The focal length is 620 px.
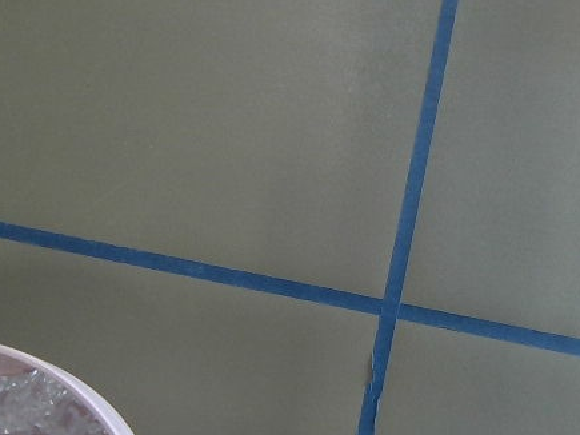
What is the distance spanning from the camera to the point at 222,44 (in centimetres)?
41.0

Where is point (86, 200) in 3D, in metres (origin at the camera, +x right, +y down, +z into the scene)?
(-0.127, -0.010, 0.396)

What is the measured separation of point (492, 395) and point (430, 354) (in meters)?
0.044

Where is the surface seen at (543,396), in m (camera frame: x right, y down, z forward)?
(0.149, 0.106, 0.350)

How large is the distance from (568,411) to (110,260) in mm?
290

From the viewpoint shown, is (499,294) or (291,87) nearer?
(499,294)

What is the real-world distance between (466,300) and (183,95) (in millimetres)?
220

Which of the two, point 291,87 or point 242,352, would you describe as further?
point 291,87

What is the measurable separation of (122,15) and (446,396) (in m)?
0.318

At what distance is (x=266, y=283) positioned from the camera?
14.81 inches

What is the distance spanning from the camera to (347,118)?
39.3cm

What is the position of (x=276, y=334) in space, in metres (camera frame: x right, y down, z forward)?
(-0.008, 0.070, 0.370)

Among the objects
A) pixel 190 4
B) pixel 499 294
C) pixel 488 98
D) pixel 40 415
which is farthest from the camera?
pixel 190 4

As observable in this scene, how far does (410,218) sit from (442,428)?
0.127m

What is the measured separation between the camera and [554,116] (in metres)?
0.383

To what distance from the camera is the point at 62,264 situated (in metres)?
0.389

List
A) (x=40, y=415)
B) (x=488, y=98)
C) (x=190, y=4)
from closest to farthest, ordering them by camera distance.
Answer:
(x=40, y=415) → (x=488, y=98) → (x=190, y=4)

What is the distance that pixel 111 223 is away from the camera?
392 millimetres

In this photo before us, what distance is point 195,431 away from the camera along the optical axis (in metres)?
0.362

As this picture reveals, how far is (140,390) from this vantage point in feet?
1.212

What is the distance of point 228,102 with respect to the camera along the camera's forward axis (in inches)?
15.82

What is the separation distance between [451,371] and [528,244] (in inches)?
3.58
